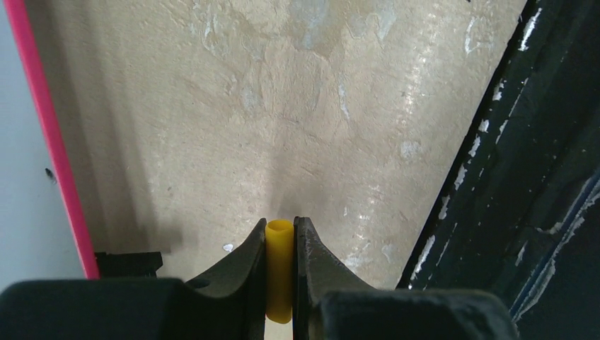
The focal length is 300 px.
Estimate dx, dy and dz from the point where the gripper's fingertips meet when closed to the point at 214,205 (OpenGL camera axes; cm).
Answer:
(-4.0, 0.8, -1.3)

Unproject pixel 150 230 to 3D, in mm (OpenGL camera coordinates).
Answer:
(-85, -32, -167)

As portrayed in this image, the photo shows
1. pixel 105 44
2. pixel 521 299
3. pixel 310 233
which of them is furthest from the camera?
pixel 521 299

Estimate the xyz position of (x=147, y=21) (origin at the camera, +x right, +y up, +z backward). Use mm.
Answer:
(-71, 68, -135)

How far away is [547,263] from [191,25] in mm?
212

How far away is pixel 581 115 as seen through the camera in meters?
0.14

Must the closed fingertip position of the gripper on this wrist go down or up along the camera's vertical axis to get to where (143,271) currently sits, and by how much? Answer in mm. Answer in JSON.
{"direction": "down", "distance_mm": 25}

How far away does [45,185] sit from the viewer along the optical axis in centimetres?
12.4

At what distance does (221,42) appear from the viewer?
137 mm

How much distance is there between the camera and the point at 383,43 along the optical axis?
0.442ft

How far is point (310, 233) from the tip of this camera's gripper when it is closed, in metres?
0.03

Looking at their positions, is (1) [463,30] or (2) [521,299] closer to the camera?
(1) [463,30]

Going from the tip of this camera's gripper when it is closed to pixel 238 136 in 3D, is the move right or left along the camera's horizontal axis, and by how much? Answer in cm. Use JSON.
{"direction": "left", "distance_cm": 2.5}

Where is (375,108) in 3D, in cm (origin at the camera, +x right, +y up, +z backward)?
(3.3, 3.0, -14.3)

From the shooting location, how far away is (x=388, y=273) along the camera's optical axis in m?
0.17

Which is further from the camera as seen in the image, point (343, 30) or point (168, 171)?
point (168, 171)

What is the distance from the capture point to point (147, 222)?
0.543ft

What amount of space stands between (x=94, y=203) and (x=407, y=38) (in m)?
0.18

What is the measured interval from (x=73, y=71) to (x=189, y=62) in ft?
0.18

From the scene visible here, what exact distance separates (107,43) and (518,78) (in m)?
0.19

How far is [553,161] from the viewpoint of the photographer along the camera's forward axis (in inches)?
5.64

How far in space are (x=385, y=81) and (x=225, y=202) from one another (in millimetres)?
100

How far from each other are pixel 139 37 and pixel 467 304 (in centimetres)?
15.9

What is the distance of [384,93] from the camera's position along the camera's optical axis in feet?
0.46

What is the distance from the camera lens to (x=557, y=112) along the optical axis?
13.7 cm

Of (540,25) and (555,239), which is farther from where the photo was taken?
(555,239)

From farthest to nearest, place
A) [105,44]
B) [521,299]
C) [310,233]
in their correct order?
[521,299]
[105,44]
[310,233]
